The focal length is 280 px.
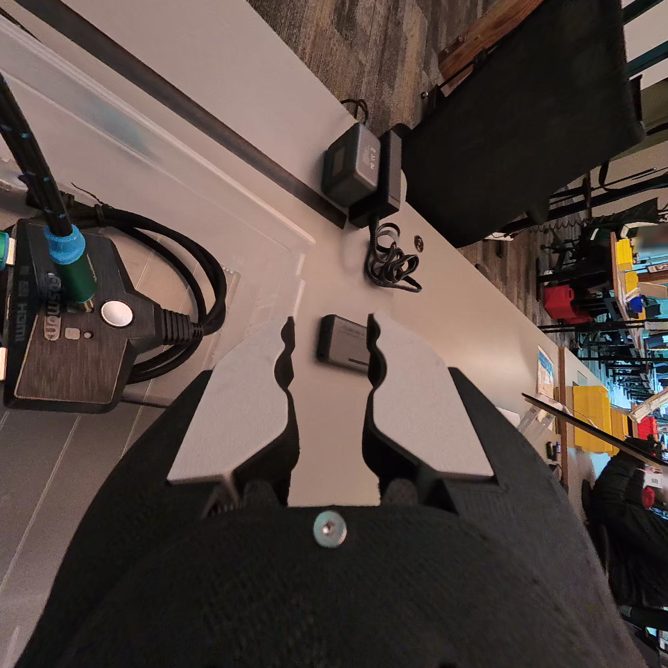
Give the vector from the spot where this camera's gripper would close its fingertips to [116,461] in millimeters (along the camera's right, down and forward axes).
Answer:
(-162, 103, 65)

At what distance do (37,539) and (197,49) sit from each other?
42.0 centimetres

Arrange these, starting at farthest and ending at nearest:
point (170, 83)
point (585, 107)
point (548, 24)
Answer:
point (585, 107) > point (548, 24) > point (170, 83)

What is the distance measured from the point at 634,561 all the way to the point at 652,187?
2398 mm

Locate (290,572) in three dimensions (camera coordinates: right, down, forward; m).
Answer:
(-0.007, 0.038, 0.045)

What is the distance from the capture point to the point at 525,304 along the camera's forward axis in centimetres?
319.5

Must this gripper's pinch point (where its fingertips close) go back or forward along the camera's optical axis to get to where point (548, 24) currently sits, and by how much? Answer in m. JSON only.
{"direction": "forward", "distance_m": 0.273}

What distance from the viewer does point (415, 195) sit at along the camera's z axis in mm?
684

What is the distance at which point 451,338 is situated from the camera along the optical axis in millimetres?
612

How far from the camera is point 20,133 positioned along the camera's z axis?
0.250 feet

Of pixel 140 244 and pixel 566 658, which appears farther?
pixel 140 244

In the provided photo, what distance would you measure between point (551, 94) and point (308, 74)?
1.518 feet

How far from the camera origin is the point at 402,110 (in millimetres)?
1797

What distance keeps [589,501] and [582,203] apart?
2181mm

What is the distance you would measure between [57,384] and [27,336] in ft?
0.08

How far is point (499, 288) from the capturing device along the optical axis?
2.69m

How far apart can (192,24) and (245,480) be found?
1.323 ft

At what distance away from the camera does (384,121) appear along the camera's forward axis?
5.461 feet

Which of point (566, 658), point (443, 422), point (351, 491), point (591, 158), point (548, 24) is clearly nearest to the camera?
point (566, 658)

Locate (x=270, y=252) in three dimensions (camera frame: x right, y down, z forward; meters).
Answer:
(-0.053, -0.068, 0.233)

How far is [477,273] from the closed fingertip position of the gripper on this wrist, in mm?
717

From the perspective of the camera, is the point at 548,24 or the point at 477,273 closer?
the point at 548,24

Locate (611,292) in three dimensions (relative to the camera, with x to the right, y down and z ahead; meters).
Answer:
(3.276, -0.486, 3.305)

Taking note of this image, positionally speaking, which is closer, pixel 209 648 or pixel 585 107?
pixel 209 648

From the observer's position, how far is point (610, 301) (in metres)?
3.16

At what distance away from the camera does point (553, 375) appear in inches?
46.28

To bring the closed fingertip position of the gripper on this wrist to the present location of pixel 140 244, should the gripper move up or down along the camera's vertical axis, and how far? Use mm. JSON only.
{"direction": "up", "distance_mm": 66}
